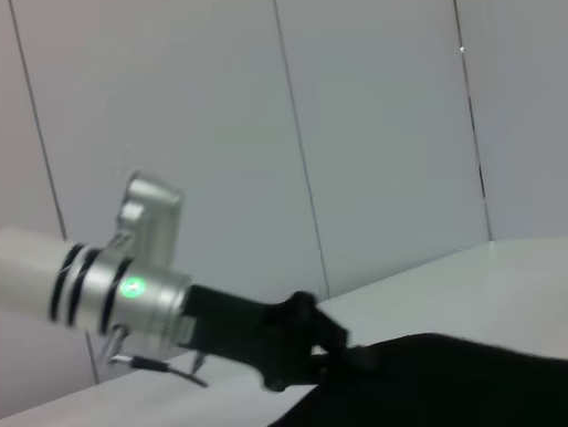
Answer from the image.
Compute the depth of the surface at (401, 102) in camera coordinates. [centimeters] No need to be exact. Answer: The surface at (401, 102) sits about 122 cm away.
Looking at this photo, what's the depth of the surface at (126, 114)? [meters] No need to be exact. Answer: The depth is 0.94 m.
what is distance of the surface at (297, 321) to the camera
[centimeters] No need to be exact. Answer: Depth: 50 cm.
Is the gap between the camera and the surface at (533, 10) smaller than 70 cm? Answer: No.
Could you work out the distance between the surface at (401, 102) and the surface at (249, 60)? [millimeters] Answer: Close to 316 mm.
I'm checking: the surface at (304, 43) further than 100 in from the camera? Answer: No.
